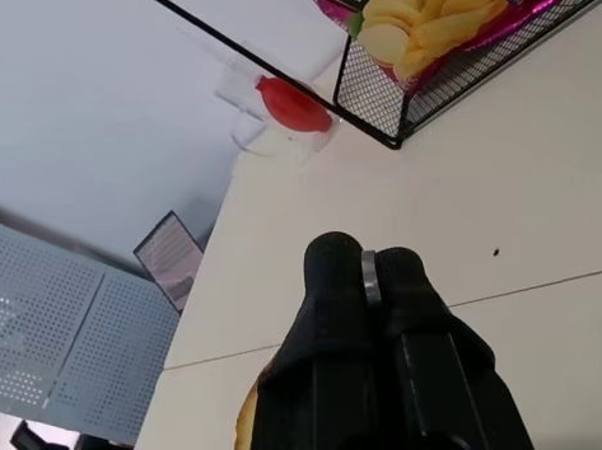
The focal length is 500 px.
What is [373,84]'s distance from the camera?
0.41m

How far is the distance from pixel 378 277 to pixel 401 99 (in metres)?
0.35

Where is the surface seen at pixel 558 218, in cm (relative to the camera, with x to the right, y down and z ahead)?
(12.0, -0.3, 23.0)

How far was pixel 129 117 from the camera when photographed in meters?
0.90

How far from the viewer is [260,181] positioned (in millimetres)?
705

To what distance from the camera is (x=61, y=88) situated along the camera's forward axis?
872mm

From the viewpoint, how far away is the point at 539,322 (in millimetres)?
213

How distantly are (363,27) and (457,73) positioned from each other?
3.02 inches

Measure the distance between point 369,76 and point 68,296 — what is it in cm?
131.6

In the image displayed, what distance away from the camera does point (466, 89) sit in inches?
13.30

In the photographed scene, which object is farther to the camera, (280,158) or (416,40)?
(280,158)

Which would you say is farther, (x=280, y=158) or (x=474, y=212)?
(x=280, y=158)

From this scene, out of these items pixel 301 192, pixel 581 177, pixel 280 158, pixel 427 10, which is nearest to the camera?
pixel 581 177

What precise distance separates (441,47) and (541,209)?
0.14m

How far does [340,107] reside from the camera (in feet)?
1.24

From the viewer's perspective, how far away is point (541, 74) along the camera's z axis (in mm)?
287

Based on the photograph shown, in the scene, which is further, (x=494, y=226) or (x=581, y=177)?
(x=494, y=226)

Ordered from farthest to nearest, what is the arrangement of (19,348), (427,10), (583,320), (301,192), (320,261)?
(19,348) → (301,192) → (427,10) → (583,320) → (320,261)

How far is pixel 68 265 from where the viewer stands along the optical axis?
1.48 meters

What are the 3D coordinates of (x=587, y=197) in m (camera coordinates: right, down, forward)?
(0.128, -0.012, 0.220)

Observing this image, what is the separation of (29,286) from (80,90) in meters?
0.78

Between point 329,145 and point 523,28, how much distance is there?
0.823 feet

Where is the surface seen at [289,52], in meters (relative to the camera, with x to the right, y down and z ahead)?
(-0.015, -0.230, 0.673)
